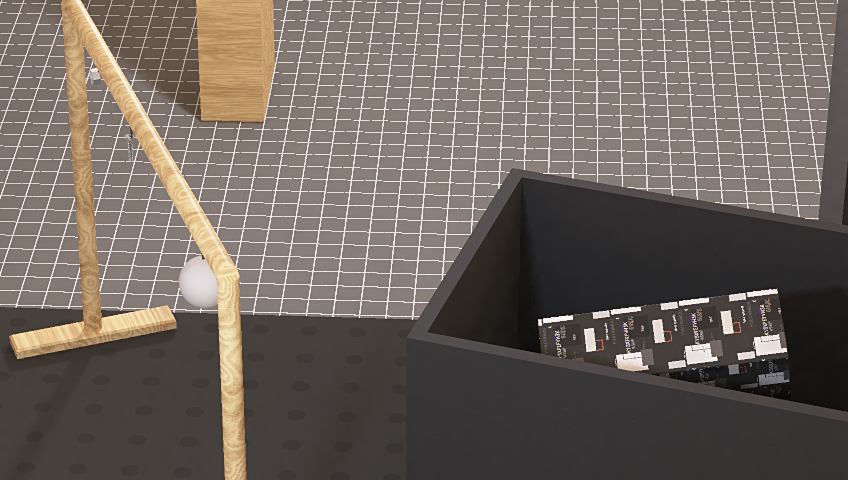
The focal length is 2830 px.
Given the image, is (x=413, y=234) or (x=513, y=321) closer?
(x=513, y=321)

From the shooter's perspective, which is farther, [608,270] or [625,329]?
[608,270]

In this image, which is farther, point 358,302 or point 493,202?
point 358,302

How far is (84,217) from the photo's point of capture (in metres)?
2.693

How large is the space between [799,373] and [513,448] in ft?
1.147

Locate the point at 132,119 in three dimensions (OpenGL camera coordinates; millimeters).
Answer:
(-246, 102, -2387)

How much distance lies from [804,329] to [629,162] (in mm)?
2340

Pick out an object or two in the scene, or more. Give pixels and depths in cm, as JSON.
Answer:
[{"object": "ball", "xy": [198, 283], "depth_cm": 224.6}]

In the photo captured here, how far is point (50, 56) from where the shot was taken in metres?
5.241

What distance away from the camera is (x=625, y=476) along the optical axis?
2.373 meters

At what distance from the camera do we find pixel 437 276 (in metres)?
4.598

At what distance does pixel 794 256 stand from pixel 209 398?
571 mm

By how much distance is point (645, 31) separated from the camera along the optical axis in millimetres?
5337

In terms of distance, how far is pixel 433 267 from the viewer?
181.96 inches

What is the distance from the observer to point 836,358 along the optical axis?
2.590m

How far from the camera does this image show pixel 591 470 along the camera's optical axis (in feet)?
7.814

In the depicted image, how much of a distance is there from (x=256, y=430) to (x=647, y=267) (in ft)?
1.295

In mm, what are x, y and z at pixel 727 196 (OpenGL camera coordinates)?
(517, 74, -4819)
